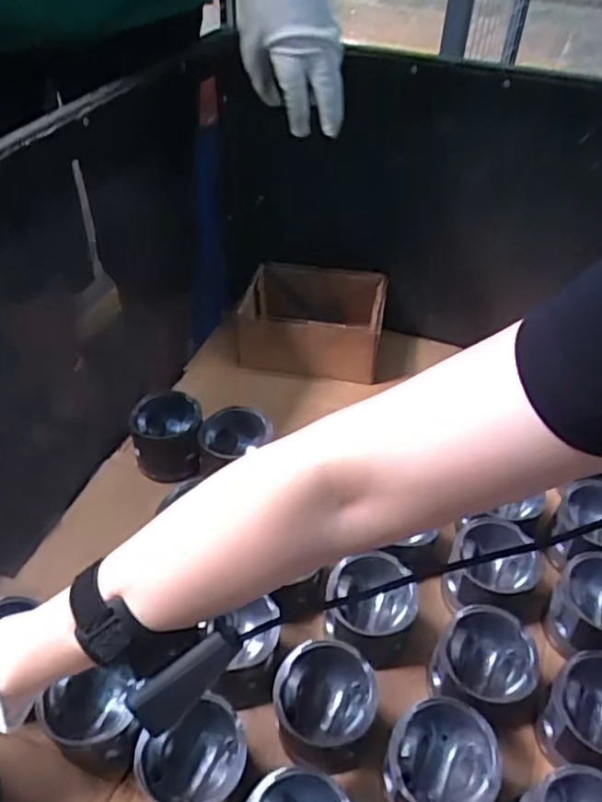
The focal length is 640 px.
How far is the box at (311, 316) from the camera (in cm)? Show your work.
Edge pixels: (236, 310), (382, 329)
Physical size ≈ 21.5 cm
Size in pixels = sqrt((382 - 236)^2 + (329 - 310)^2) = 147 px
Distance = focal length * physical size / size in pixels = 640 * 21.5 / 147 = 93.6 cm
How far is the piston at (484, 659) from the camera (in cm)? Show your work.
Edge pixels: (494, 607), (495, 728)
Physical size ≈ 10.9 cm
Size in pixels = sqrt((495 - 494)^2 + (728 - 607)^2) = 121 px
Distance = focal length * physical size / size in pixels = 640 * 10.9 / 121 = 57.7 cm
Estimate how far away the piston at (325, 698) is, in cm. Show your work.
Edge pixels: (326, 639), (326, 772)
Physical size ≈ 11.5 cm
Size in pixels = 772 - 639 = 133 px
Distance = focal length * physical size / size in pixels = 640 * 11.5 / 133 = 55.3 cm
